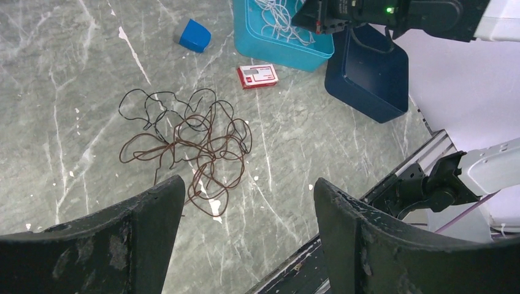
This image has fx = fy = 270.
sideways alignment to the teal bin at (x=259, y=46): Right by 2 mm
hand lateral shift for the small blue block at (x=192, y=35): Left by 104 mm
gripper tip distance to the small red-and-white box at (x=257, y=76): 345 mm
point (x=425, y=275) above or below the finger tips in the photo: Below
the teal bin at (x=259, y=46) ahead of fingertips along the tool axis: 345 mm
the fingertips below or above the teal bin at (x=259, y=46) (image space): Below
